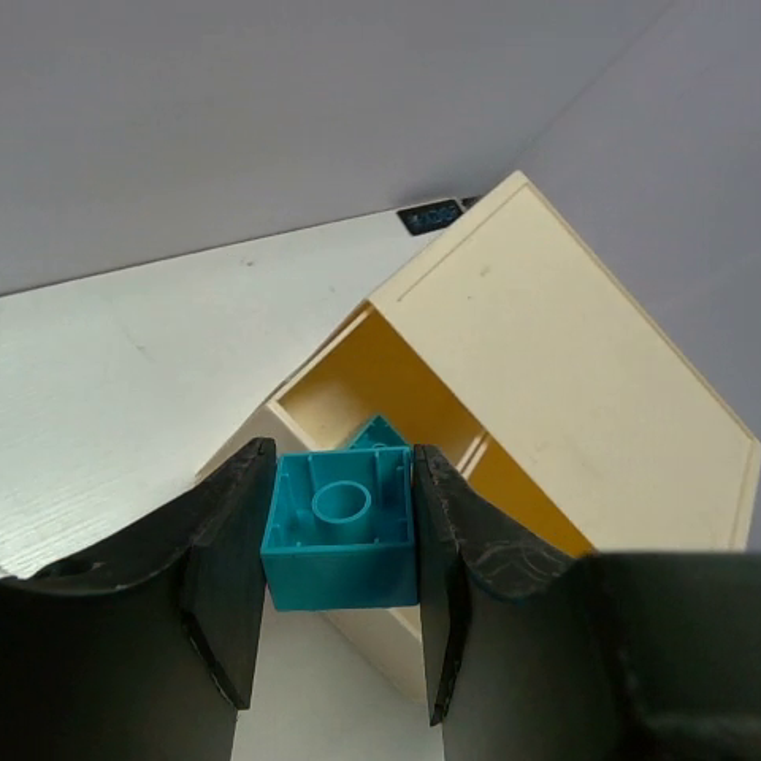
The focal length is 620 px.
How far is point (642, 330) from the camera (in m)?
0.364
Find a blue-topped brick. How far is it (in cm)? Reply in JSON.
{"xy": [338, 543], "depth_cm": 12.8}
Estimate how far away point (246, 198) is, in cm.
48.5
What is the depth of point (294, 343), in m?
0.530
